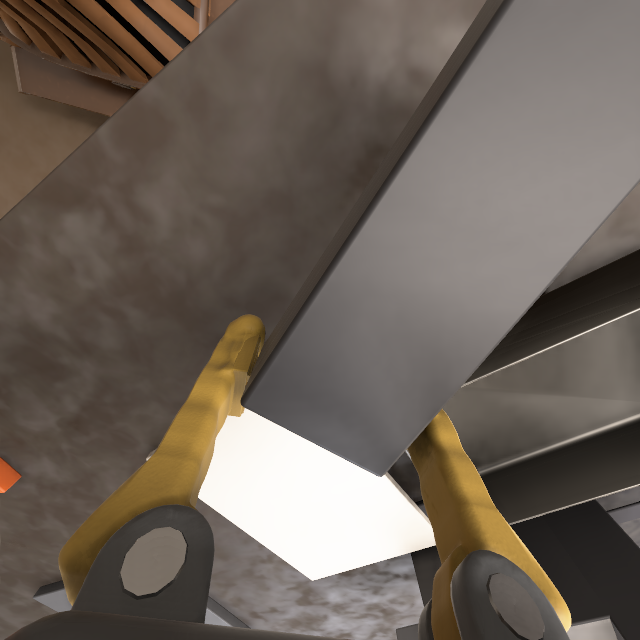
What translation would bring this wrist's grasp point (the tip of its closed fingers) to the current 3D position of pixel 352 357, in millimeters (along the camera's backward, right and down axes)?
(57, 7, -9)

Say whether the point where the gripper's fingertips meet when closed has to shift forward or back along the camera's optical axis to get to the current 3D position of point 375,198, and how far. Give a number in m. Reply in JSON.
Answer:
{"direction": "back", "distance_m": 0.068}

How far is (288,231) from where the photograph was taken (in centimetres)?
19.7

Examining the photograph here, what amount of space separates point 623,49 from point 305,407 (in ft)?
0.38

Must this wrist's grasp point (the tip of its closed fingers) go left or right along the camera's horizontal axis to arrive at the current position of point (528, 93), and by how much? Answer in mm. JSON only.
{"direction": "right", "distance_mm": 46}

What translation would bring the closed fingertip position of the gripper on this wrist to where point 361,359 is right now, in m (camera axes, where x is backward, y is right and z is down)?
(0.057, 0.010, -0.008)

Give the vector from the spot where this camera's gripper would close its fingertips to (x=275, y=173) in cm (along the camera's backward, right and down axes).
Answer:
(-4.7, -3.2, -11.8)

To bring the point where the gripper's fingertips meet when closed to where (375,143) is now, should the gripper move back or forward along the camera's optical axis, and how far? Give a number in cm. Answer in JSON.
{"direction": "forward", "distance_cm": 4.0}

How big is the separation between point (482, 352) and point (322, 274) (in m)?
0.05

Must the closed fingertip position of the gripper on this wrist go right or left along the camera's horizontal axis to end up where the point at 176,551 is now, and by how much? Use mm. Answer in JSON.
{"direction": "left", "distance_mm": 26}

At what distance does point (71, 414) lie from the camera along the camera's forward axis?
271mm

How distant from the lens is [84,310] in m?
0.22

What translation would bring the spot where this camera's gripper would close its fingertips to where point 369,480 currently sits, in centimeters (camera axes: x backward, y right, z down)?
(-14.7, 5.0, 14.8)

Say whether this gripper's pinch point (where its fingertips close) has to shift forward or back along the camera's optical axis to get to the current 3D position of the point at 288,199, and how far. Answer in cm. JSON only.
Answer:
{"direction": "forward", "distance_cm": 5.4}

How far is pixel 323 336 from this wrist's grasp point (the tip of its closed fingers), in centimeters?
6.1

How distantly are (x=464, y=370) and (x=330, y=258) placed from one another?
5.2 cm

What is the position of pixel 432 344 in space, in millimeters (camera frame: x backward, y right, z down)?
(-77, 32, 7)

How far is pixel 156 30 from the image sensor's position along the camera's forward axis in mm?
488

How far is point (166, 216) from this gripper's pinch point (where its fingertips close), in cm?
15.8

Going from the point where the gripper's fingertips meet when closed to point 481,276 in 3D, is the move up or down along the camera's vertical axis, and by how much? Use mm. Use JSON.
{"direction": "up", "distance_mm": 31}
